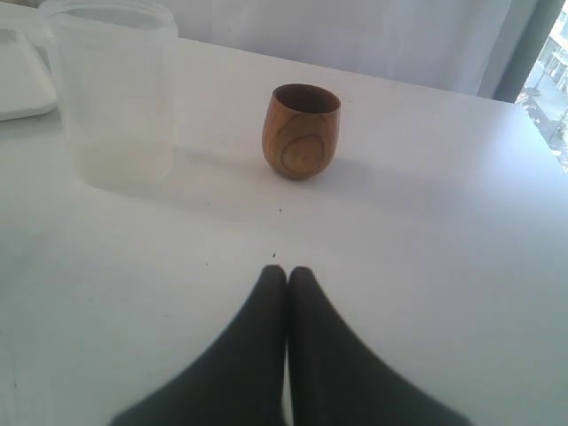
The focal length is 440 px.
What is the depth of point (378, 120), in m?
0.59
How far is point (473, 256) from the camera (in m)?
0.38
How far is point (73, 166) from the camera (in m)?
0.41
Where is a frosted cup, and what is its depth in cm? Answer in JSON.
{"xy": [109, 46], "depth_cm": 30.5}
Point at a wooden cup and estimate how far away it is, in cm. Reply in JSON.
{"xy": [300, 132], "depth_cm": 39.1}
